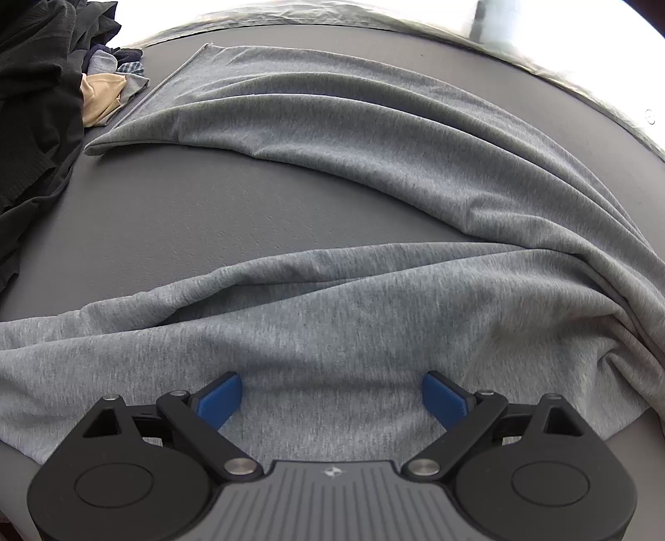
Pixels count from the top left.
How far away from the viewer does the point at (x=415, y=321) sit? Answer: 14.8 centimetres
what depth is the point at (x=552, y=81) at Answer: 29.0 centimetres
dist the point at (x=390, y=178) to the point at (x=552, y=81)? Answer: 40.5 centimetres
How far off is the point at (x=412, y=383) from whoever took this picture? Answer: 15.1 centimetres
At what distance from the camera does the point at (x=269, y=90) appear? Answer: 24.3 centimetres
